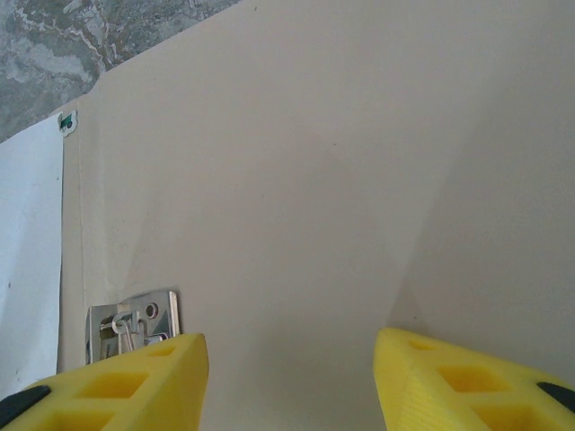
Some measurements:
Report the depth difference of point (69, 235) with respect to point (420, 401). 95 mm
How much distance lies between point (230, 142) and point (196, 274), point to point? 49 mm
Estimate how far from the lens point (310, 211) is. 112 mm
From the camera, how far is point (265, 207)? 117 mm
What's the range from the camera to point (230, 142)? 127 mm
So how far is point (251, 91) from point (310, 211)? 52 mm
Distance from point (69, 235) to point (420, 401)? 159 mm
